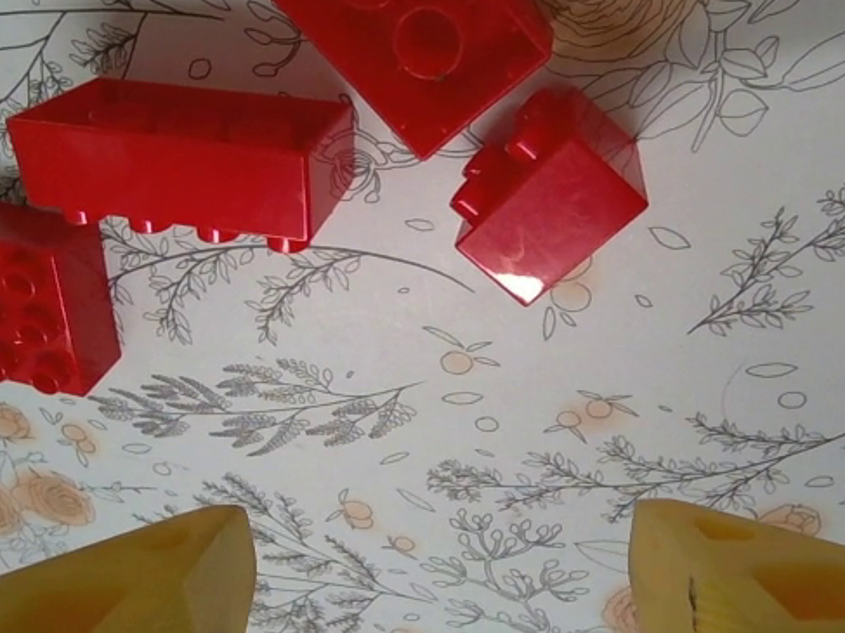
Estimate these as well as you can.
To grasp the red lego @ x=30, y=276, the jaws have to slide left.
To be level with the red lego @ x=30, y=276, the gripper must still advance 84 millimeters.
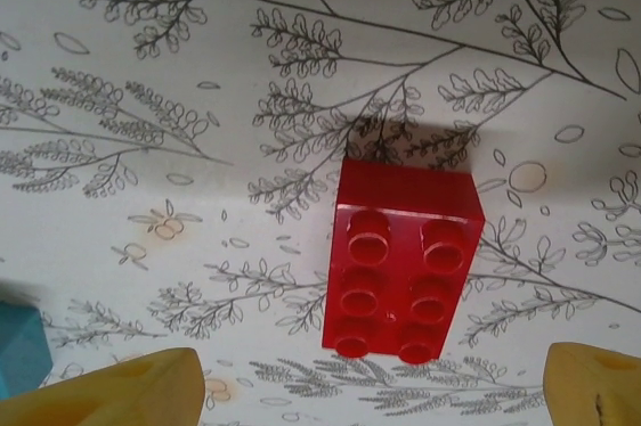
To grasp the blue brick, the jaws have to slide left.
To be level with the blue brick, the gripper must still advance 38 millimeters.
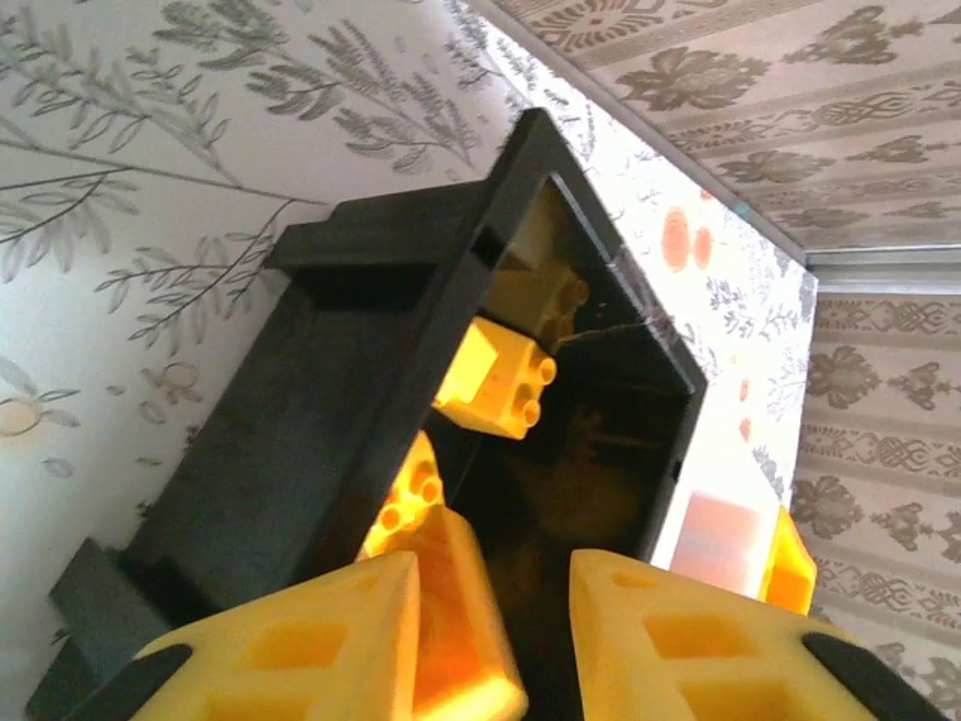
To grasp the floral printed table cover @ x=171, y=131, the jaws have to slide left.
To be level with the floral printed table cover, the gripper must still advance 80 millimeters.
